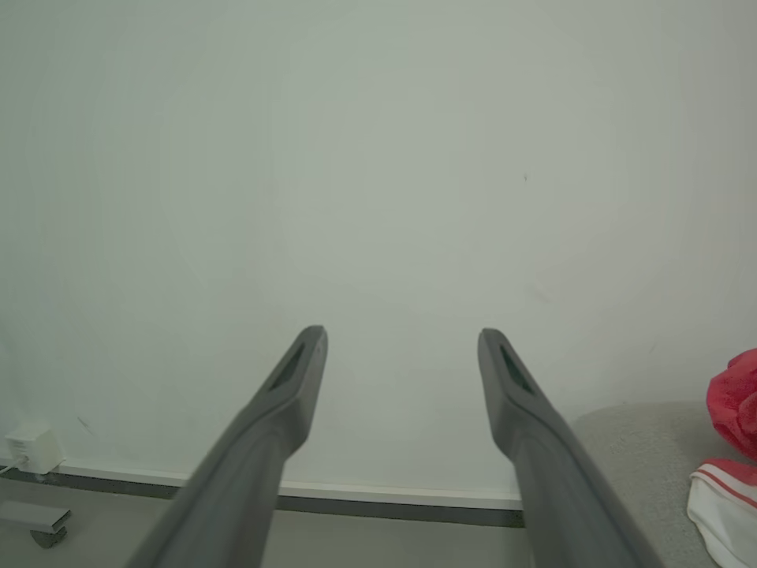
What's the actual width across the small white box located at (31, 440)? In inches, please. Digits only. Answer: 3.9
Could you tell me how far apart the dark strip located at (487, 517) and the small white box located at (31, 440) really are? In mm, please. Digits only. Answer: 935
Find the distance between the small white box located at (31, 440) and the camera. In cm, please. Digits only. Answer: 77.4
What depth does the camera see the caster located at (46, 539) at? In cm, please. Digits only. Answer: 69.5
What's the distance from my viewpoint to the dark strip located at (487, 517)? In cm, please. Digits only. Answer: 68.2
